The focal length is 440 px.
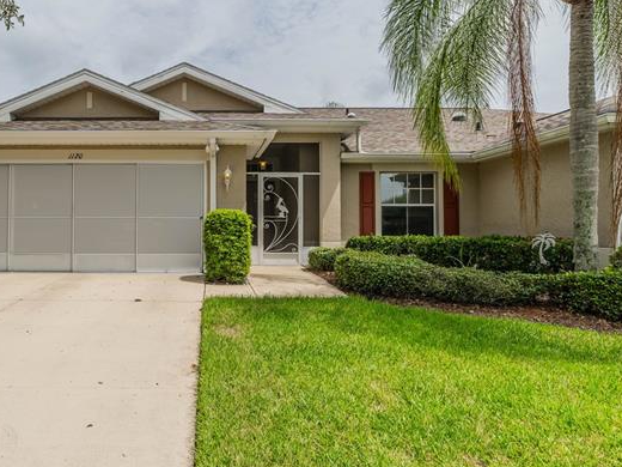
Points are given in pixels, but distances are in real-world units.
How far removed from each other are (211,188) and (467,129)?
9574mm

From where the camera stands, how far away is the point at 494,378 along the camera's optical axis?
450cm

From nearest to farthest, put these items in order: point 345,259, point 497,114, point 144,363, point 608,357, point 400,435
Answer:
point 400,435 → point 144,363 → point 608,357 → point 345,259 → point 497,114

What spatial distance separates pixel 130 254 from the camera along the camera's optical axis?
958 centimetres

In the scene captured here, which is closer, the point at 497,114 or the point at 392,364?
the point at 392,364

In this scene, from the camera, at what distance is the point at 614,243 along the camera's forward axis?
8572 mm

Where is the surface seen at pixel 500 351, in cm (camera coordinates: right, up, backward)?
(190, -124, -536)

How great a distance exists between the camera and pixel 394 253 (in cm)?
1124

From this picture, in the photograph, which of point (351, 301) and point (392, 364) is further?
point (351, 301)

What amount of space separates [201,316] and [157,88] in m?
9.47

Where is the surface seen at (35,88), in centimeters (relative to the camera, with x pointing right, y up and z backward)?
(-712, 376, -972)

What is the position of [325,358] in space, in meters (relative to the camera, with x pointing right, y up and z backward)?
(0.06, -1.25, -4.64)

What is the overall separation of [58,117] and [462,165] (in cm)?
1189

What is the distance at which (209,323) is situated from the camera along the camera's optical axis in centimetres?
565

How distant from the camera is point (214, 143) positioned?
31.2 ft

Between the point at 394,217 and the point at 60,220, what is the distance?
31.2 ft

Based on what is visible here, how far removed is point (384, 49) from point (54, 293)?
7385 millimetres

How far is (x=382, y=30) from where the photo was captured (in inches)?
321

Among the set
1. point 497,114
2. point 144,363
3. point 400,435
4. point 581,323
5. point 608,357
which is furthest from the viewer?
point 497,114

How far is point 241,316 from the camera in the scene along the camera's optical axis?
238 inches

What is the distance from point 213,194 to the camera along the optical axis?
387 inches

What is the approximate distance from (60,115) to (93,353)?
27.8 ft
